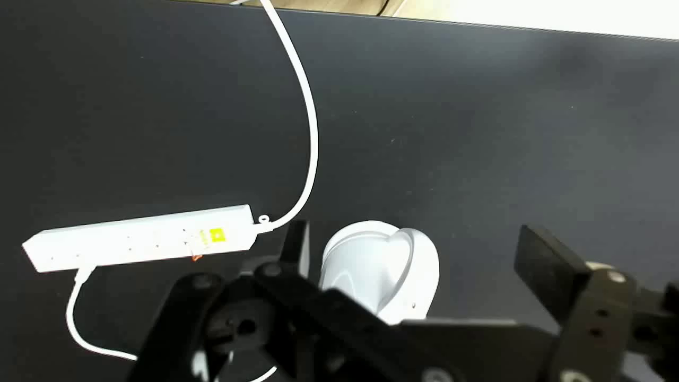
- depth of point (267, 208): 52.6 cm
- point (522, 348) depth (from camera): 8.8 cm
- distance between point (425, 122) and point (267, 208): 23.5 cm
- range to point (397, 68): 44.0 cm
- distance from point (532, 104) to point (397, 68): 16.1 cm
- estimated 3D distance, point (580, 95) to point (522, 348): 44.1 cm
- point (425, 122) depth from viewpoint: 46.2 cm
